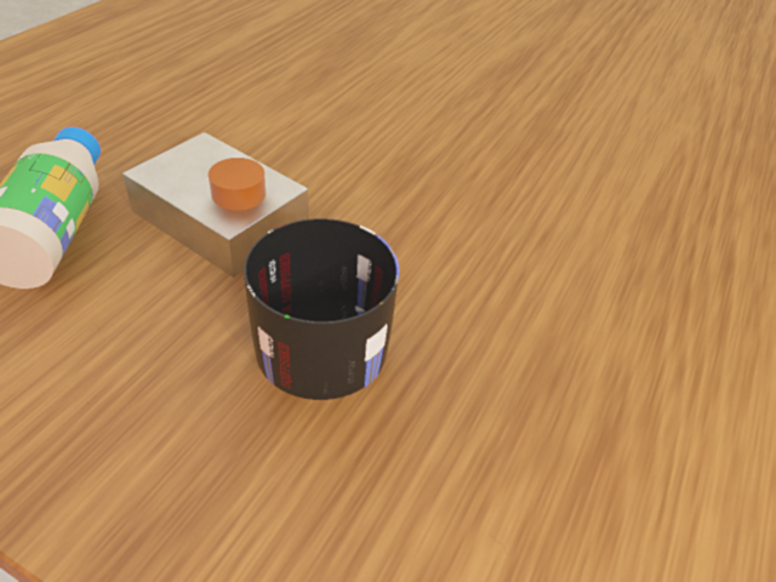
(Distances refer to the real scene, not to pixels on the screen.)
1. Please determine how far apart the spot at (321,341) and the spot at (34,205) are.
201 mm.
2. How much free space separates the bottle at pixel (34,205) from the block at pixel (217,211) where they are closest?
19 mm.
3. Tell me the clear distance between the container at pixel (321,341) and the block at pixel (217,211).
41 mm.
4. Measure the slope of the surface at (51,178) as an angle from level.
30°.
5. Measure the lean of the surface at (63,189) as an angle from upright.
39°.
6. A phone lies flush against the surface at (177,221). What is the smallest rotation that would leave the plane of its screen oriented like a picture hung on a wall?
0°.
